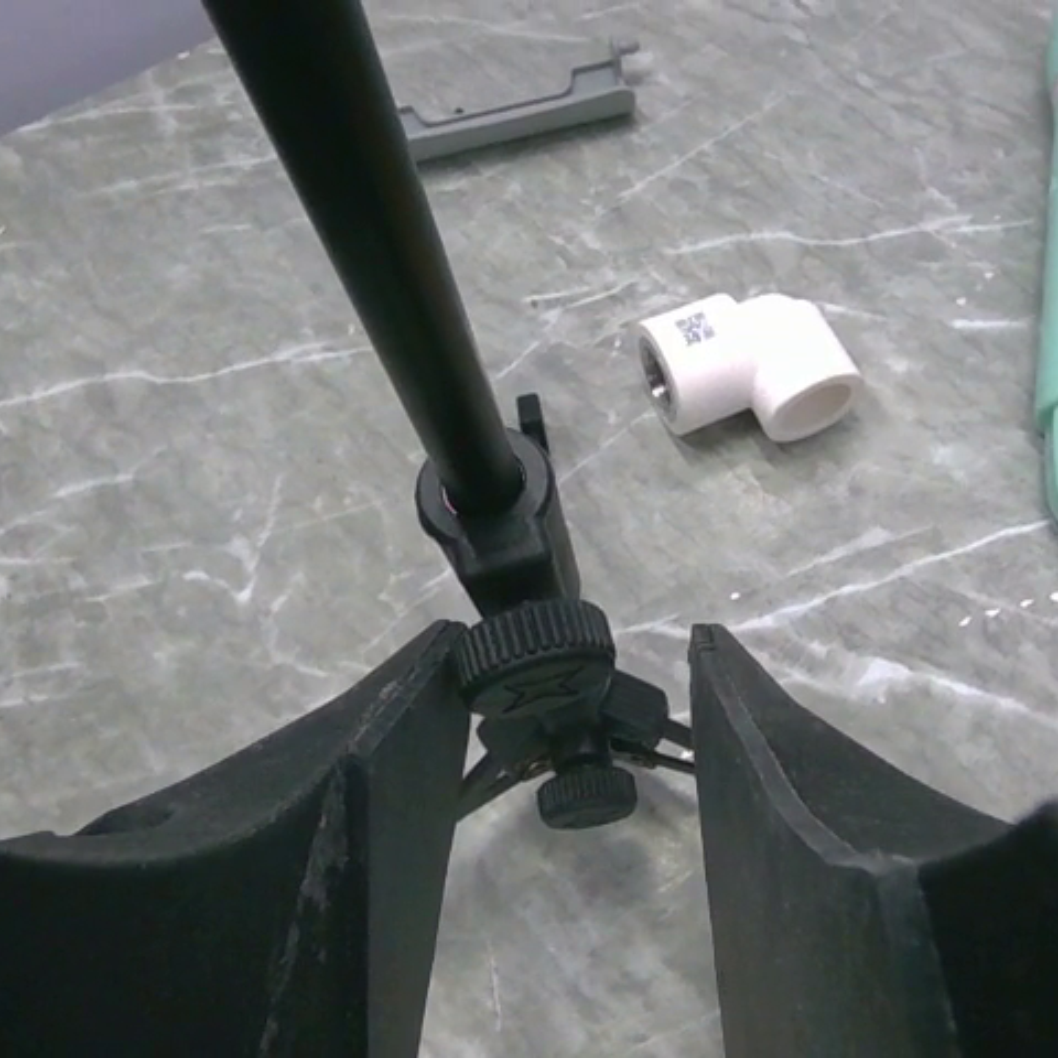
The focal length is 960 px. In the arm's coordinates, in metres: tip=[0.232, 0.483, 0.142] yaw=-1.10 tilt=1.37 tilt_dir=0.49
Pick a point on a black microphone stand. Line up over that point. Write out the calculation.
Black microphone stand: at (366, 221)
Where the gripper would land: (575, 644)
Error right in the picture ≈ -0.011 m
Error up in the picture ≈ 0.012 m
Picture right, in the arm's axes = (cos(yaw), sin(yaw)) = (cos(-1.10), sin(-1.10)) = (0.454, -0.891)
Picture up, in the arm's axes = (-sin(yaw), cos(yaw)) = (0.891, 0.454)
Move = error right · picture right + error up · picture up = -0.011 · (0.454, -0.891) + 0.012 · (0.891, 0.454) = (0.006, 0.015) m
Target = tip + move = (0.232, 0.483) + (0.006, 0.015) = (0.238, 0.498) m
Length of the move = √(0.006² + 0.015²) = 0.016 m
Lined up before the move (within 0.02 m)? 0.016 < 0.02, so yes
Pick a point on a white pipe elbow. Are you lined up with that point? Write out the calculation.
White pipe elbow: at (746, 364)
Where the gripper would land: (575, 644)
Error right in the picture ≈ 0.037 m
Error up in the picture ≈ 0.125 m
Picture right, in the arm's axes = (cos(yaw), sin(yaw)) = (cos(-1.10), sin(-1.10)) = (0.454, -0.891)
Picture up, in the arm's axes = (-sin(yaw), cos(yaw)) = (0.891, 0.454)
Move = error right · picture right + error up · picture up = 0.037 · (0.454, -0.891) + 0.125 · (0.891, 0.454) = (0.128, 0.024) m
Target = tip + move = (0.232, 0.483) + (0.128, 0.024) = (0.360, 0.507) m
Length of the move = √(0.128² + 0.024²) = 0.130 m
Lined up (within 0.02 m)? 0.130 ≥ 0.02, so no
